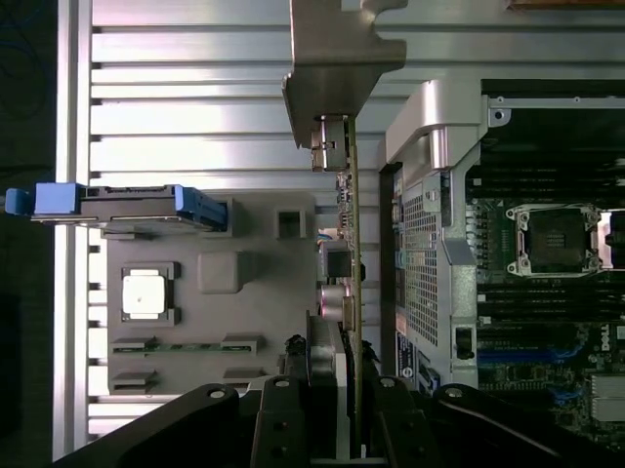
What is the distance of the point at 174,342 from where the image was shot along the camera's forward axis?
0.400 meters

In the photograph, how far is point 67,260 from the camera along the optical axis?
16.02 inches

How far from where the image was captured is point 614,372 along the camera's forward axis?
0.387 m

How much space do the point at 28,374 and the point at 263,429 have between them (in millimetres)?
1548

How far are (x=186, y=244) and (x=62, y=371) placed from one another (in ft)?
0.624

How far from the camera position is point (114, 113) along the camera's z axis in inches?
16.34

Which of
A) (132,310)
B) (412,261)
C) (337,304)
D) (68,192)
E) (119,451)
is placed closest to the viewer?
(119,451)

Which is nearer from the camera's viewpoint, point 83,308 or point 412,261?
point 412,261

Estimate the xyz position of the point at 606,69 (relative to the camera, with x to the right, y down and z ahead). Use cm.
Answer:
(32.2, -18.5, 41.5)

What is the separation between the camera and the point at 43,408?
125.2cm

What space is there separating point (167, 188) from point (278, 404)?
7.81 inches

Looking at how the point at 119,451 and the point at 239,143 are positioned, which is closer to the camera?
the point at 119,451

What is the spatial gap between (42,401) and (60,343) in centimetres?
113.2

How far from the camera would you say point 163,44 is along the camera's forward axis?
0.418 metres

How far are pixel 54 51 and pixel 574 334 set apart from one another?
5.355ft

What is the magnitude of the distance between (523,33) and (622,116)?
0.686 feet

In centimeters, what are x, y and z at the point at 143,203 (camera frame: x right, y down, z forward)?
(-11.2, -2.3, 25.5)

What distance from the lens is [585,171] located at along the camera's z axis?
39.0 centimetres

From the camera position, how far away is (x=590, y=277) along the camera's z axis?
388mm

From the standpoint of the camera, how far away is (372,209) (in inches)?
16.23

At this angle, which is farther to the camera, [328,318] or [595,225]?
[595,225]

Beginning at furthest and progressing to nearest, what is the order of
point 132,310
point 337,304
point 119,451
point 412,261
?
point 132,310 > point 412,261 > point 337,304 > point 119,451

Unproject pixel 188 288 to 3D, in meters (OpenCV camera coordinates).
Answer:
(-0.129, 0.052, 0.402)
